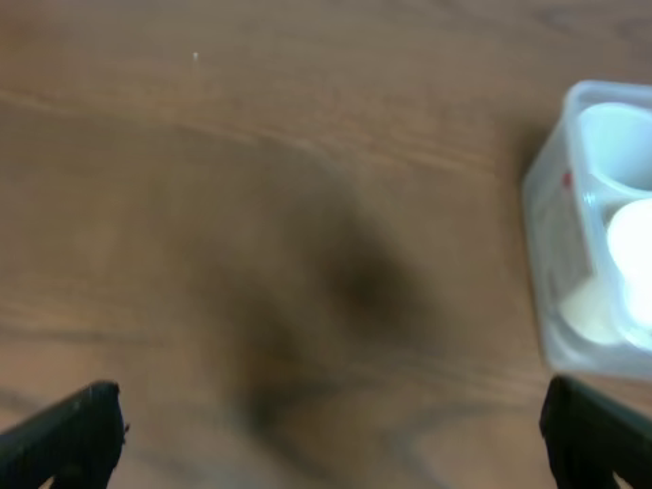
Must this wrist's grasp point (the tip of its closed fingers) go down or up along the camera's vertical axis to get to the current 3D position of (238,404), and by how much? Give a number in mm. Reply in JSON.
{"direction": "down", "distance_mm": 67}

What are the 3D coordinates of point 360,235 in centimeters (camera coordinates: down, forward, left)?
(-0.7, 34.2, -2.7)

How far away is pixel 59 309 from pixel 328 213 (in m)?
0.203

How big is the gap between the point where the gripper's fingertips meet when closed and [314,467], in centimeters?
19.7

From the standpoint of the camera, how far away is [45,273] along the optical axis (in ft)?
1.016

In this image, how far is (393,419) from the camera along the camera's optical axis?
0.919 feet

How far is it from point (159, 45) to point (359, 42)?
197 mm

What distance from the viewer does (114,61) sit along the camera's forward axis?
41.2cm

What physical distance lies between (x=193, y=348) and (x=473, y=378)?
7.40 inches

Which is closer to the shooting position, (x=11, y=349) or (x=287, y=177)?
(x=11, y=349)

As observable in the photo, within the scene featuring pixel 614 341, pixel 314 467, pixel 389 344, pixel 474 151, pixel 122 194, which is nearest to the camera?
pixel 614 341

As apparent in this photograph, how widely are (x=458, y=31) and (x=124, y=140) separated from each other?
35.1 centimetres

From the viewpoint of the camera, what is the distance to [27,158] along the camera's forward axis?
35.5cm

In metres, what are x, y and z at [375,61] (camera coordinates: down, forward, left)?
(-0.180, 0.435, -0.049)

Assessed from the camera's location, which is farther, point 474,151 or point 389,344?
point 474,151

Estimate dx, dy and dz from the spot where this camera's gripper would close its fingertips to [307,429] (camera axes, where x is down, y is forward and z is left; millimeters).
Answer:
(81, 179, 10)

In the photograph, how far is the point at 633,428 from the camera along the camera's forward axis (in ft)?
0.236

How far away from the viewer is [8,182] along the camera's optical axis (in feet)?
1.125

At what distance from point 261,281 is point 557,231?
203mm

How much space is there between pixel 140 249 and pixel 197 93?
6.39 inches

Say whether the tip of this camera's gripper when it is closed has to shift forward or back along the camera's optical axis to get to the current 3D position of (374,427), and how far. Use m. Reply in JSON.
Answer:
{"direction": "forward", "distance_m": 0.182}

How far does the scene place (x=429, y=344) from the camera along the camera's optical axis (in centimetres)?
30.5

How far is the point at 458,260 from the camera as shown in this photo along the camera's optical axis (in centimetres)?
33.7

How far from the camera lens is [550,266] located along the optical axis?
0.976 feet

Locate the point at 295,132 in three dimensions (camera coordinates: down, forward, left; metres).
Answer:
(-0.098, 0.385, 0.027)

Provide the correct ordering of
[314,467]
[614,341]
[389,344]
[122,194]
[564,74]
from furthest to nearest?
[564,74] → [122,194] → [389,344] → [314,467] → [614,341]

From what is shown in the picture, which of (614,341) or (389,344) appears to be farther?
(389,344)
